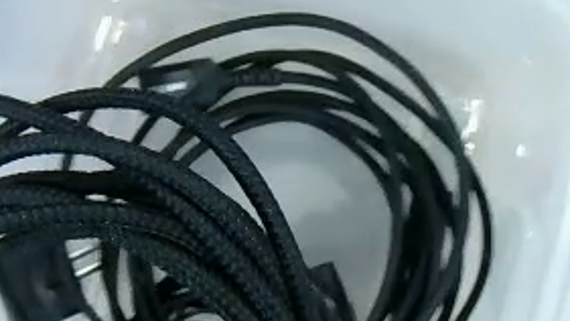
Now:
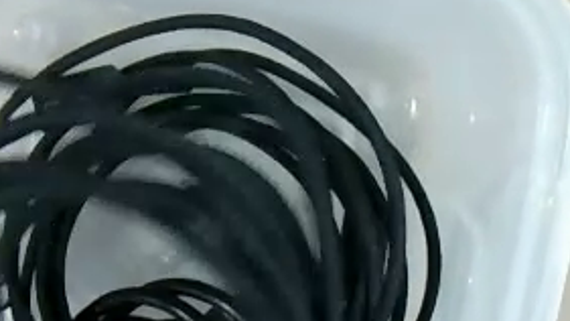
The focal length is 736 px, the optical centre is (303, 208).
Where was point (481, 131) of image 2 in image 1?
[534, 139]
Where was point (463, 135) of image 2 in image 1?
[518, 142]
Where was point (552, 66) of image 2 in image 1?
out of view
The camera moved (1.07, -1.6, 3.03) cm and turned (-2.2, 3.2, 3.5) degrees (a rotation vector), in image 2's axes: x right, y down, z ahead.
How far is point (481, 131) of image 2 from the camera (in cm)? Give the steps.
Same point in image 1: (534, 139)
Lens distortion: too large to triangulate
Depth by eye ≈ 26.2 cm
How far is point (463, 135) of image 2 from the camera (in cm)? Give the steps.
Same point in image 1: (518, 142)
Lens distortion: too large to triangulate
Depth by eye ≈ 26.3 cm
